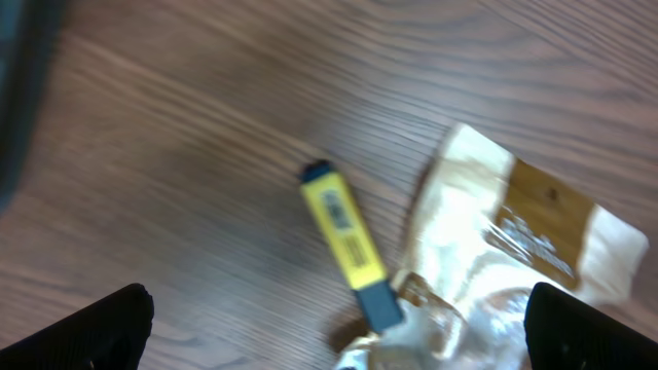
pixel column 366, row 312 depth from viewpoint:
21.5 centimetres
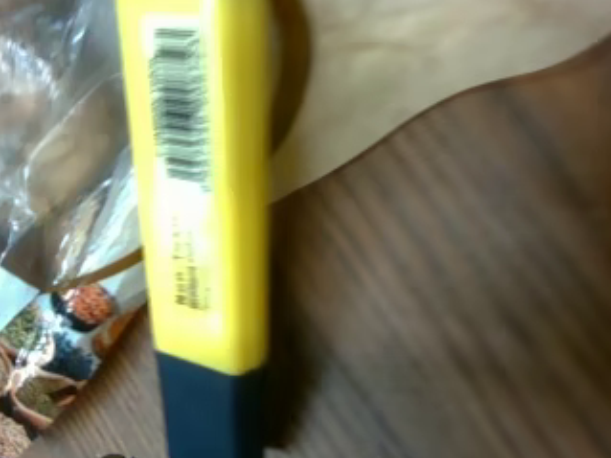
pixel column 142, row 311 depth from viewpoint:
16.0 centimetres
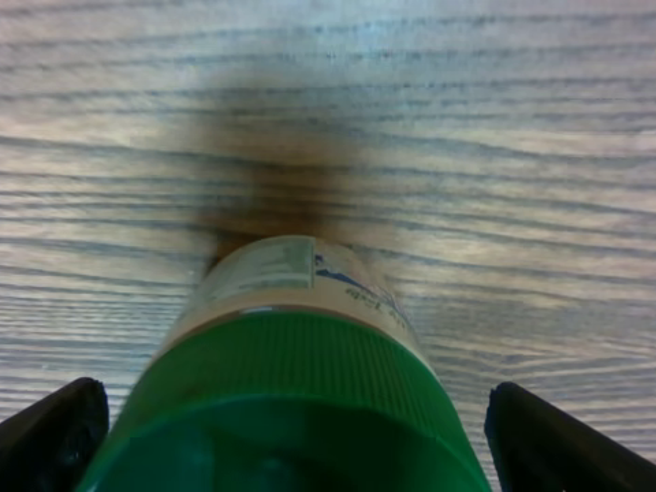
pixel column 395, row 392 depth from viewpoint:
6.3 centimetres
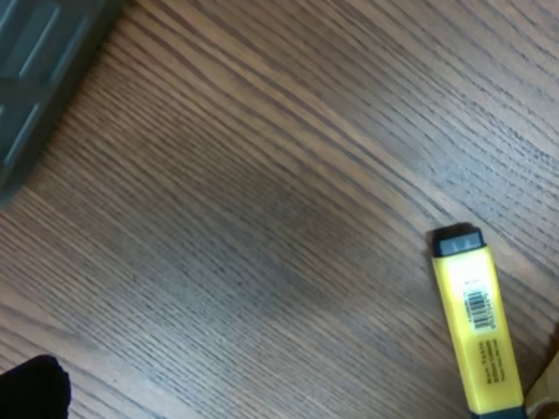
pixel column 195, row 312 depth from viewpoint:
23.6 centimetres
